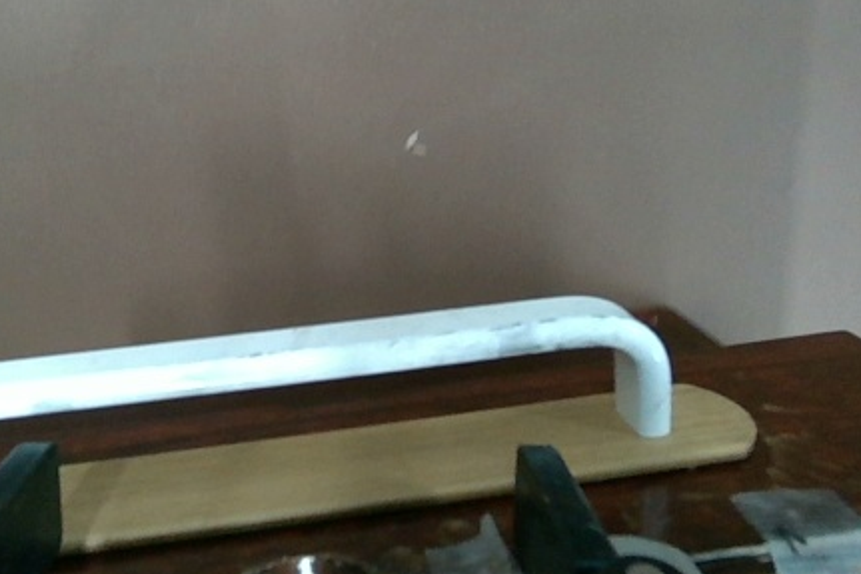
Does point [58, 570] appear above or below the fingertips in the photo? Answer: below
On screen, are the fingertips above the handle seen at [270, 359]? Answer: no
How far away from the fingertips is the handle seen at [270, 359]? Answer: 2.9cm
